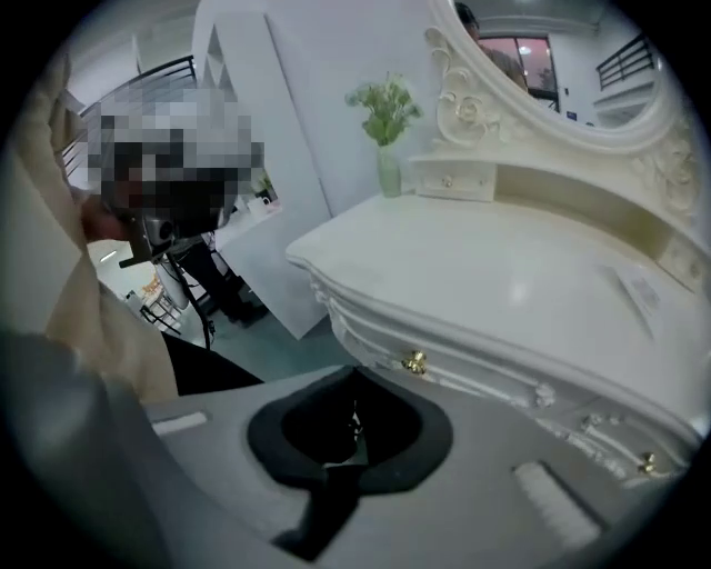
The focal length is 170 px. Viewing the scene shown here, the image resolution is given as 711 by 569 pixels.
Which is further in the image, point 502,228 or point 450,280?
point 502,228

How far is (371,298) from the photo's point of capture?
0.179 metres

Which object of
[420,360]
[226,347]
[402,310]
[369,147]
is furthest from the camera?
[226,347]

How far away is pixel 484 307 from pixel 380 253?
0.146 m

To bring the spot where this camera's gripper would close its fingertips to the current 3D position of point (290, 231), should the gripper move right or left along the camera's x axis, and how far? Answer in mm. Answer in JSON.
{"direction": "left", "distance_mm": 341}

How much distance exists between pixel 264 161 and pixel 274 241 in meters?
0.389

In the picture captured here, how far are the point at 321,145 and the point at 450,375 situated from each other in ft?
3.098

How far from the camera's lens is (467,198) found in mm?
289

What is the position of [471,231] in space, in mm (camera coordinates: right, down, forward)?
(173, -78, 217)

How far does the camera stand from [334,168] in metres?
0.705

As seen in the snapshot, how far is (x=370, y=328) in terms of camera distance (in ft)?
0.737

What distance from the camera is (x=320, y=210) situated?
0.914 metres

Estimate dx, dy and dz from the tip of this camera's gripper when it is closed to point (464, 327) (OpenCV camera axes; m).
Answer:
(0.098, -0.017, 0.018)

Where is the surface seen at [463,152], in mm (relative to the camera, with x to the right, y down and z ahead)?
(261, -318, 306)

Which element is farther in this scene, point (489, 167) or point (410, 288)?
point (489, 167)

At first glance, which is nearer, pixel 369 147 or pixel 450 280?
pixel 450 280

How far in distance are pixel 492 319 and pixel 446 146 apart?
0.447m

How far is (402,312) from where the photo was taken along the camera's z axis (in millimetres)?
156

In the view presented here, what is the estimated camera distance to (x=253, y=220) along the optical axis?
30.67 inches

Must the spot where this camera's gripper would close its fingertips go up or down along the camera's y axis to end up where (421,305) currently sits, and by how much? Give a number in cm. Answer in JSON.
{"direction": "up", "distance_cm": 3.3}

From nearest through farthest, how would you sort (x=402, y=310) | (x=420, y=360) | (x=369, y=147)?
1. (x=402, y=310)
2. (x=420, y=360)
3. (x=369, y=147)

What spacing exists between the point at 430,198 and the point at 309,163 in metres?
0.730

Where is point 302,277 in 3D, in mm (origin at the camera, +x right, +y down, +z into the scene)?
(-324, -38, 992)

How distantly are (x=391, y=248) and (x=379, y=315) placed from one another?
10.6cm

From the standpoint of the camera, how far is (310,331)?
1160 mm

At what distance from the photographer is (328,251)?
0.907 ft

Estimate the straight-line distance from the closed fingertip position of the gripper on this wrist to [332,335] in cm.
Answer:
104.8
